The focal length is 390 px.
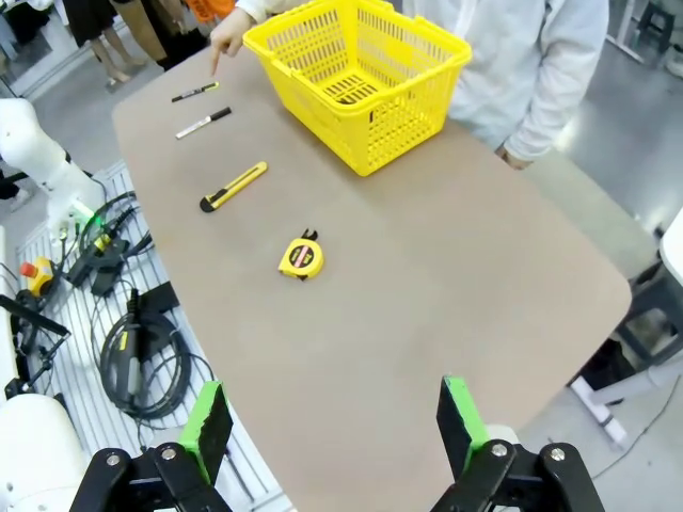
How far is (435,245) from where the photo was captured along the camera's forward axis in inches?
22.54

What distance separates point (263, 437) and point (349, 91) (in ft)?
2.26

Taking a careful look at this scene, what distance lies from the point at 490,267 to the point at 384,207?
199mm

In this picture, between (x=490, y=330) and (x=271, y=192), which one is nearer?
(x=490, y=330)

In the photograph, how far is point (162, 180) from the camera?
0.85 meters

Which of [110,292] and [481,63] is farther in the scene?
[110,292]

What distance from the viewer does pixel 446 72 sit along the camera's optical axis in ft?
1.71

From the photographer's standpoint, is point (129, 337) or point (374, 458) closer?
point (374, 458)

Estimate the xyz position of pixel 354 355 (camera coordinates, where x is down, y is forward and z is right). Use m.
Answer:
(0.125, 0.543, 0.032)

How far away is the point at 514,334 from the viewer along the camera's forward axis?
1.578ft

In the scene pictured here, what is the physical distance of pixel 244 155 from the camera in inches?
31.26

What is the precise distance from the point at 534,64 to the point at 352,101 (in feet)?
1.23

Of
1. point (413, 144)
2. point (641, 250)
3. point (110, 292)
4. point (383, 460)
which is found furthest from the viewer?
point (641, 250)

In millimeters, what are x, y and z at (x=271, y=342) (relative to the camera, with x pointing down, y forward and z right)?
(116, 592, -94)

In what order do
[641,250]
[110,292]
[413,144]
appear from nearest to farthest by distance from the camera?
[413,144] < [110,292] < [641,250]

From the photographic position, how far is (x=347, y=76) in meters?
0.80

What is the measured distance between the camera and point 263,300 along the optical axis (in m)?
0.63

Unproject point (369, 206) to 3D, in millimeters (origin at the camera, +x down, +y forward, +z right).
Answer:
(-102, 639, 63)

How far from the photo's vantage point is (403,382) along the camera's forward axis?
0.51 m

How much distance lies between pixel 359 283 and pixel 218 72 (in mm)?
797

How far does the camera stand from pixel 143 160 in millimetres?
917

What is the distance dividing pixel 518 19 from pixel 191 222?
72.3 cm

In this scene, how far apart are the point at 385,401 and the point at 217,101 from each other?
834 millimetres
